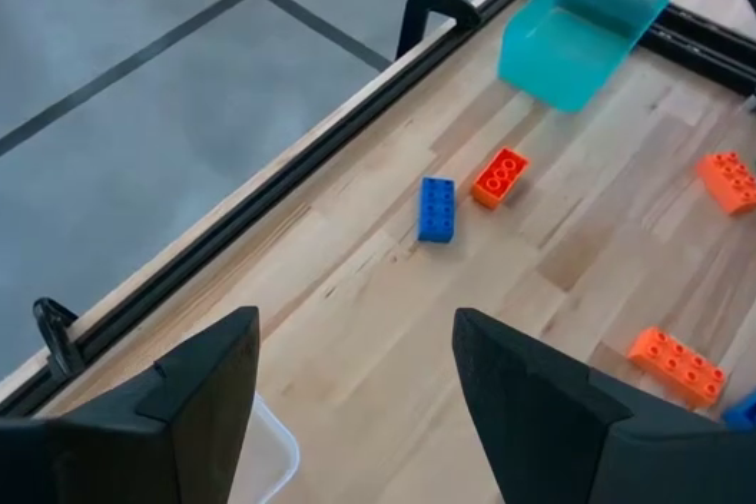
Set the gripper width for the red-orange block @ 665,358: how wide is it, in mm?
Best guess: 35 millimetres.
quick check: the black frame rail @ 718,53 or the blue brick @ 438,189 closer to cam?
Should be the blue brick.
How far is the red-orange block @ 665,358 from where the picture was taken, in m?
Roughly 0.386 metres from the viewpoint.
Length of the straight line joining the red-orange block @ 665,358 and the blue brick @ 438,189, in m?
The distance is about 0.242 metres.
